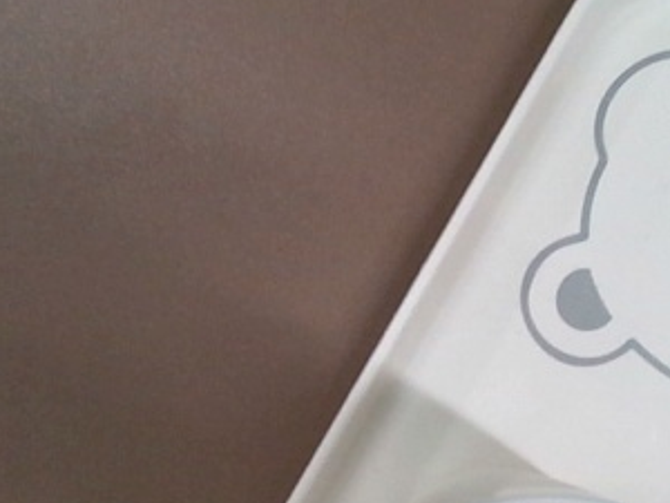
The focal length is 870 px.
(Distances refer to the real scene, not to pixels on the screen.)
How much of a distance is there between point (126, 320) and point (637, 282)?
0.128 meters

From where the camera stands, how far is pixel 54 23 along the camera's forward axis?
0.751 ft

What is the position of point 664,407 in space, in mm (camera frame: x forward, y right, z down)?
(206, 81, 39)

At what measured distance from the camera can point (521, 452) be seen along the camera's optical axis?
0.208 metres

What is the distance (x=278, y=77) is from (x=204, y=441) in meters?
0.093

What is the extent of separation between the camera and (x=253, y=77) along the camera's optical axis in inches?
8.81

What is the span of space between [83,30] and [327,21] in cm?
6.1

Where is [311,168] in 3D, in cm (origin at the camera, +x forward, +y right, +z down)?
(22.1, -0.6, -2.0)

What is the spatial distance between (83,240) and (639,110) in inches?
5.58

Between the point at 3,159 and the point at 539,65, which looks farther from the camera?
the point at 3,159

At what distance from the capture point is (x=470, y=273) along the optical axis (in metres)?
0.212

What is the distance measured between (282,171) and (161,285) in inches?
1.64

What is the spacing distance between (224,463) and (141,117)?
0.293 ft

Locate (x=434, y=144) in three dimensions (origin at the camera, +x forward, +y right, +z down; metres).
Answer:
(0.219, 0.025, -0.026)

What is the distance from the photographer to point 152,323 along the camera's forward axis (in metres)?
0.221

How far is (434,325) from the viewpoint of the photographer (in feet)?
0.695

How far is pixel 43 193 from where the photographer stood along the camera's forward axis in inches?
8.89

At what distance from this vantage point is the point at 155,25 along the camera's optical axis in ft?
0.744

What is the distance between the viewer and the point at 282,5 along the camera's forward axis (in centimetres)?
22.5

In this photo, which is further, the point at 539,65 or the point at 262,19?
the point at 262,19
